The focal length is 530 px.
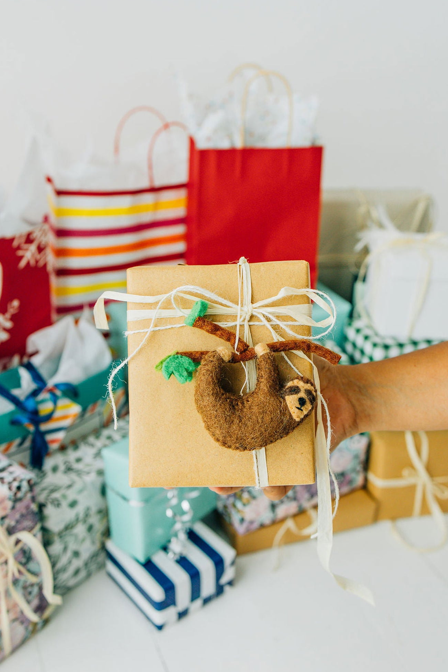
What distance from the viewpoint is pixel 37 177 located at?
1.03 meters

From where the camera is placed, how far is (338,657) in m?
0.90

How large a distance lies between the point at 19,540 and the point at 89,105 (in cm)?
95

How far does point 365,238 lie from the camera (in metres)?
1.33

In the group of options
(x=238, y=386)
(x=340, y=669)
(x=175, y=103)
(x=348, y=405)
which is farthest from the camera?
(x=175, y=103)

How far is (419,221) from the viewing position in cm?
149

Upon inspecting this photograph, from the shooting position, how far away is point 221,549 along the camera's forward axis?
3.30 feet

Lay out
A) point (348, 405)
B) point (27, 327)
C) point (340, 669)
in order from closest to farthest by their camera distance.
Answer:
point (348, 405) < point (340, 669) < point (27, 327)

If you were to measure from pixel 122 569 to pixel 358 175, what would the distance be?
1.31 metres

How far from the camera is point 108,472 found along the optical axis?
0.97 metres

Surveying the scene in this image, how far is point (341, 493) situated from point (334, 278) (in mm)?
586

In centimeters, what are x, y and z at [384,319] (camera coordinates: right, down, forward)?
(36, -4, 120)

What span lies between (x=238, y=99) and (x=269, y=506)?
0.88 meters

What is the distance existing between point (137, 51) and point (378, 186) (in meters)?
0.86

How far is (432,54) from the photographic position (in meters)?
1.61

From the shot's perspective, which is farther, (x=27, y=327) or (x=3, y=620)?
(x=27, y=327)

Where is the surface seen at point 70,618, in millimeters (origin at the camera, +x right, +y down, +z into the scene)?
(-279, 513, 956)

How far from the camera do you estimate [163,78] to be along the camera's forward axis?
1283 millimetres

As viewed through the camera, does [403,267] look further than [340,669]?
Yes

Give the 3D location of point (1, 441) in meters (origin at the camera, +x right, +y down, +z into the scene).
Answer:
(-0.39, 0.19, 0.93)

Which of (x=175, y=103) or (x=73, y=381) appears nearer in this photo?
(x=73, y=381)

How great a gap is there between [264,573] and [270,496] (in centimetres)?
49

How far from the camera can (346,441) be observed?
1137mm
